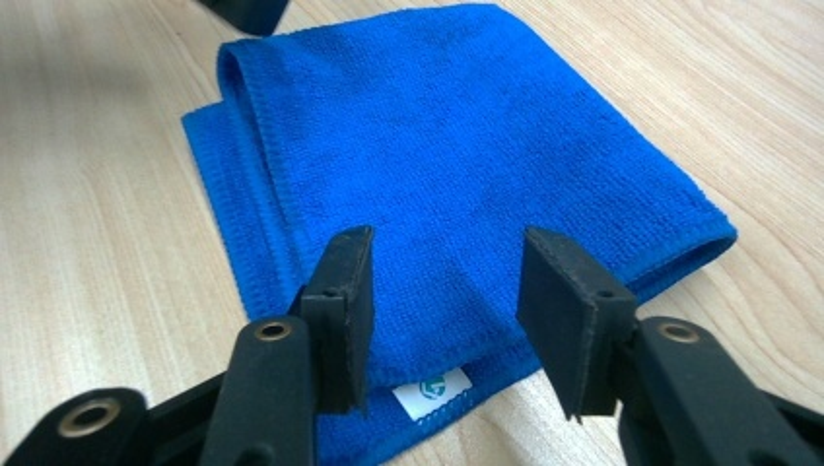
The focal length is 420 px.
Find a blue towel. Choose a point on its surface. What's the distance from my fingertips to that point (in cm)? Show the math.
Where the fingertips would meet: at (444, 257), depth ≈ 11.2 cm
Blue towel: at (407, 121), depth ≈ 16.7 cm
Ahead = object depth − fingertip depth = 16.7 − 11.2 = 5.5 cm
Right of the fingertips ≈ -1.0 cm
Down from the fingertips ≈ -5.1 cm
Distance = √(ahead² + right² + down²) = √(5.5² + (-1.0)² + (-5.1)²) = 7.6 cm
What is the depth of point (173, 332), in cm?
14.7
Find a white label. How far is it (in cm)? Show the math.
Position in the image: (424, 395)
Edge pixels: (402, 407), (461, 372)
Size in the image = √((461 − 402)² + (407 − 372)²) = 69 px
Actual size ≈ 2.0 cm
Distance = focal length × actual size ÷ size in the image = 420 × 2.0 ÷ 69 = 12.2 cm
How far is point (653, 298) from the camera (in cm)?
14.4
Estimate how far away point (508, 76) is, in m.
0.172
